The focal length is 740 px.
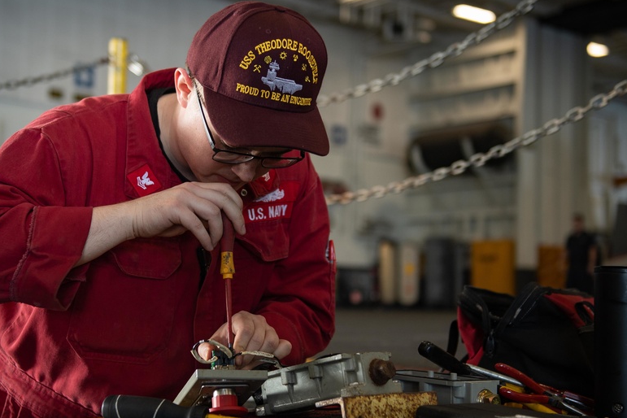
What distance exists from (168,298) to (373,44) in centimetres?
1145

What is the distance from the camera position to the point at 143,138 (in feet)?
4.55

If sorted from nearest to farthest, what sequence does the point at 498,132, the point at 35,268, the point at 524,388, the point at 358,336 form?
the point at 35,268, the point at 524,388, the point at 358,336, the point at 498,132

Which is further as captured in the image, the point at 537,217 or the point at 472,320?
the point at 537,217

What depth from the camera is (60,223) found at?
115cm

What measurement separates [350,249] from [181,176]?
10620 millimetres

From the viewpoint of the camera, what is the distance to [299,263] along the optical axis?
1594 mm

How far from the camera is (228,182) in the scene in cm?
135

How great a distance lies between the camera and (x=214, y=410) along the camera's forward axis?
109 cm

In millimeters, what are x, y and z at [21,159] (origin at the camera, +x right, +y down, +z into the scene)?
(-494, -83, 1228)

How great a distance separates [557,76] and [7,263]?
35.7ft

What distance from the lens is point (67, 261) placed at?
1140 millimetres

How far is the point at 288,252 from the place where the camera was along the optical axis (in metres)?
1.57

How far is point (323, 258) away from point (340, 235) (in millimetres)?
10276

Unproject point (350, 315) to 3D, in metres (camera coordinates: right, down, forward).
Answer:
(0.45, 1.30, 9.03)

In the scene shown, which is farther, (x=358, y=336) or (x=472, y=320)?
(x=358, y=336)

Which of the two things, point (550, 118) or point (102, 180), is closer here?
point (102, 180)

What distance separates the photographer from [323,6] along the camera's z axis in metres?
11.0

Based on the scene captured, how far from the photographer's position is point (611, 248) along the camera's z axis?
1204 centimetres

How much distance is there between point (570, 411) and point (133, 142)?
0.91 m

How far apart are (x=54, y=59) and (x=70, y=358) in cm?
863

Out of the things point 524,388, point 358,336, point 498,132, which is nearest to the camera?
point 524,388

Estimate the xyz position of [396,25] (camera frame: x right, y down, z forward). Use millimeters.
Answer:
(1204, -2672, 10876)
